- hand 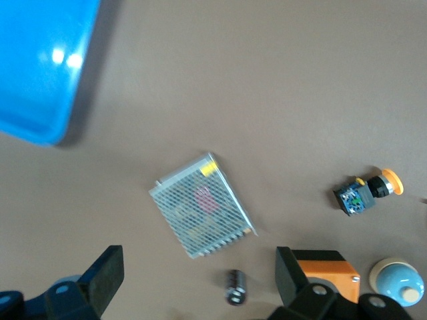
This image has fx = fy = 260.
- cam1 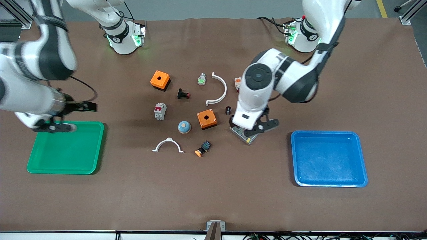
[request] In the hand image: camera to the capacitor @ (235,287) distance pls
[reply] approximately 35 cm
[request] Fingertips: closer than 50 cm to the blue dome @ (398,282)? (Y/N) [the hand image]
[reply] Y
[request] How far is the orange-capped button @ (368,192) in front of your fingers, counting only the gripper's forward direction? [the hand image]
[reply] approximately 18 cm
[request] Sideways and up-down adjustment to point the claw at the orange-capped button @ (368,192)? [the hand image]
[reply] right by 22 cm and up by 1 cm
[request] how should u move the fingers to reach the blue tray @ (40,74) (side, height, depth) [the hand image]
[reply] left by 24 cm, up by 17 cm and forward by 22 cm
